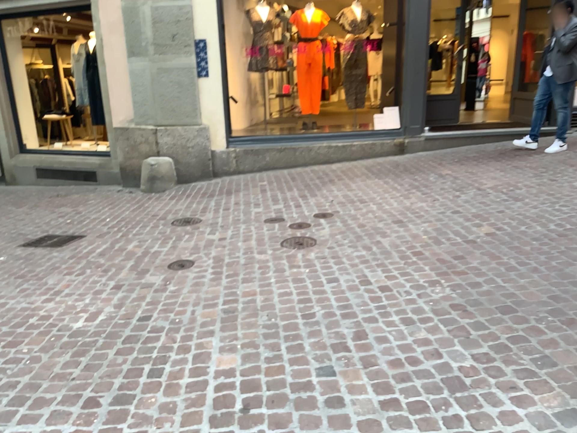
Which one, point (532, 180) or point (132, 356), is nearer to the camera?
point (132, 356)

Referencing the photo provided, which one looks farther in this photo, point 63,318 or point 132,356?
point 63,318

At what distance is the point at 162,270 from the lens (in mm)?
3523

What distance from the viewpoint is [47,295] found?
3.23 metres

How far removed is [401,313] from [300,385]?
800 millimetres

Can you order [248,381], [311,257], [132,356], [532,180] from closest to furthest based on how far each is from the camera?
[248,381] → [132,356] → [311,257] → [532,180]

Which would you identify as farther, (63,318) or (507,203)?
(507,203)

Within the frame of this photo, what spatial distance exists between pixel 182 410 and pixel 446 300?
155 cm

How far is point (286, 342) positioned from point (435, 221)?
2.12 metres

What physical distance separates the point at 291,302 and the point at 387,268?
29.7 inches

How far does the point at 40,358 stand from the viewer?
244 centimetres

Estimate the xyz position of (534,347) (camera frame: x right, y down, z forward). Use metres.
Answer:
(1.14, 0.60, 2.20)

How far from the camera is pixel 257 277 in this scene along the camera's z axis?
10.7 feet

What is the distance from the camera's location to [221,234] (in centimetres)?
423

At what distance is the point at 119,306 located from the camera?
298cm

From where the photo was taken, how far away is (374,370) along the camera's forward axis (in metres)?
2.15

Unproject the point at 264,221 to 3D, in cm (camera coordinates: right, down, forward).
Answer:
(-19, 4, 449)

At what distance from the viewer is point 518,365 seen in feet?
6.84

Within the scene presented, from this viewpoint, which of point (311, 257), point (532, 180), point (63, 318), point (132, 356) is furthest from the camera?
point (532, 180)

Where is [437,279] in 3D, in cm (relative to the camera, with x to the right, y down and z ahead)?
(94, 39, 296)

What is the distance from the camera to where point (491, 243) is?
135 inches

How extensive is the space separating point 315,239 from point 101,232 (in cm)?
213

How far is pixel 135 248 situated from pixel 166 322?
4.94 ft
